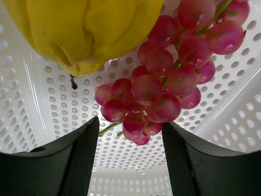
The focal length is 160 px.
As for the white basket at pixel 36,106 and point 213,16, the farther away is the white basket at pixel 36,106.
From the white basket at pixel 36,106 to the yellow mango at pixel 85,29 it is 13.4 centimetres.
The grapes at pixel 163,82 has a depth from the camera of 9.0 centimetres.
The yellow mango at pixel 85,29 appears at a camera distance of 4.8 centimetres.
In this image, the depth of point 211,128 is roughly 17.8 centimetres.
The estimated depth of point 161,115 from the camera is 9.1 centimetres.
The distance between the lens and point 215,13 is 8.6 centimetres.
